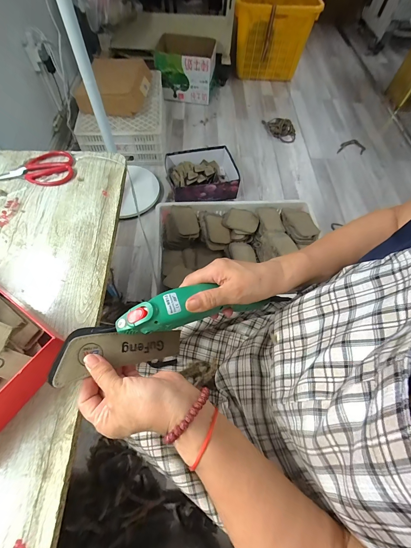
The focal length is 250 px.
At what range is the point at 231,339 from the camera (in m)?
0.434

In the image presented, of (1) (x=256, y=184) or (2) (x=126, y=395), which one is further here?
(1) (x=256, y=184)

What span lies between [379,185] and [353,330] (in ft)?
5.009

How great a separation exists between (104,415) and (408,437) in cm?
24.1

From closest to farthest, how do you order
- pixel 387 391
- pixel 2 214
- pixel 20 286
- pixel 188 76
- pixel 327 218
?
1. pixel 387 391
2. pixel 20 286
3. pixel 2 214
4. pixel 327 218
5. pixel 188 76

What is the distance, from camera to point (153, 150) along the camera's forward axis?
1306mm

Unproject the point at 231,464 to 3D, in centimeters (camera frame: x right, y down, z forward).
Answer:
(2.3, 17.0, 21.8)

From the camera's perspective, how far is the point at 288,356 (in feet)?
0.915

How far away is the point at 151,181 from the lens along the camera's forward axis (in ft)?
4.306

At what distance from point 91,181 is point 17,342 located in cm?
36.4

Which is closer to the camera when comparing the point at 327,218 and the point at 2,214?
the point at 2,214

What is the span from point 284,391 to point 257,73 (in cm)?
220.2

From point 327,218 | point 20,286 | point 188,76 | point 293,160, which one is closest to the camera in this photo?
point 20,286

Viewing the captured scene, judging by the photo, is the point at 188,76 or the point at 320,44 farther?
the point at 320,44

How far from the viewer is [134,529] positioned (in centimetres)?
58.5

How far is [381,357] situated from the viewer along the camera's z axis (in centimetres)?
15.9

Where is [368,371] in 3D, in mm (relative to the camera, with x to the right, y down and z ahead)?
(111, 66, 169)

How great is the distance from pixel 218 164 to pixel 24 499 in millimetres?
1400

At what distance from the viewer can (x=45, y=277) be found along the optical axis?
421 mm

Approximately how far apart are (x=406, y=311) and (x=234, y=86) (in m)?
2.192

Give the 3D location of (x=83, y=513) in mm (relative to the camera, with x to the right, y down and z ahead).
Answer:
(-314, 615, 620)

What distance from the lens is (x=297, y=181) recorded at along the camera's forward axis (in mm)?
1344

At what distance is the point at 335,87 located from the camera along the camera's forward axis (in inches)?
68.28
